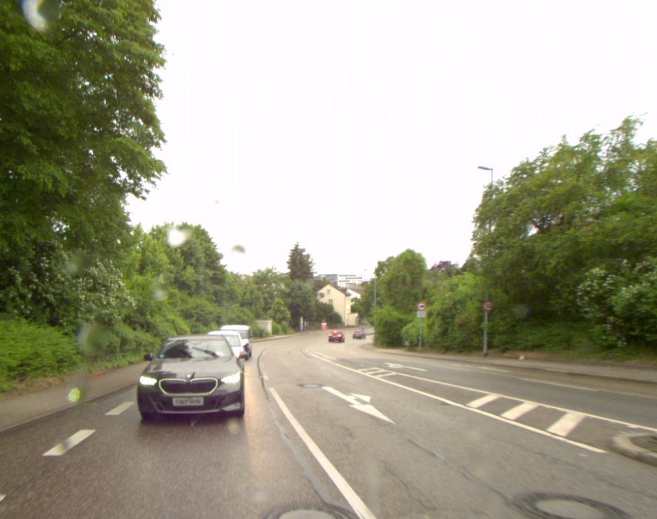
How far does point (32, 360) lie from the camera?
9.94m

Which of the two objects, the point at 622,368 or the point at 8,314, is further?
the point at 622,368

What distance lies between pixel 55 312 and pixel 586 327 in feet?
68.6

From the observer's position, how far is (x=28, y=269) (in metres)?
12.5

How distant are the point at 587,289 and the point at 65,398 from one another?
19213 mm

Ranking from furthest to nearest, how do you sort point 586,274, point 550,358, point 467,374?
1. point 550,358
2. point 586,274
3. point 467,374

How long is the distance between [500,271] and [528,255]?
1.23 metres

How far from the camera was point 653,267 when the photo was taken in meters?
18.2

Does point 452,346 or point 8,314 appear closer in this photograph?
point 8,314

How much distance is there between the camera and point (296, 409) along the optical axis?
9727 mm

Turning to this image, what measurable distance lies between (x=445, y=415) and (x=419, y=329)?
29.1 m

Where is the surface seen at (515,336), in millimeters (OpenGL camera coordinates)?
(9126, -4138, -26181)

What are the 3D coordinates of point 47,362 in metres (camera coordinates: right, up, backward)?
(-7.52, -2.63, -10.83)

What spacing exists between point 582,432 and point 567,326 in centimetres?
1613

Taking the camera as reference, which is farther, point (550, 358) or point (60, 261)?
point (550, 358)

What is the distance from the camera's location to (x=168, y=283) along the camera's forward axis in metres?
39.9

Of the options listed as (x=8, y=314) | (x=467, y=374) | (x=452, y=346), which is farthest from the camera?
(x=452, y=346)

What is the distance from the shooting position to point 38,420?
724 cm

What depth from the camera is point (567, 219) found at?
21344mm

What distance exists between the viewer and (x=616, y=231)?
19.7 meters

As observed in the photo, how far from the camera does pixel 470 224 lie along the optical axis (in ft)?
87.8

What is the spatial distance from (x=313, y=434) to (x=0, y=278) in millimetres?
10734

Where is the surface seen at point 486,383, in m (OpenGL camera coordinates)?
(4.67, -3.92, -15.36)
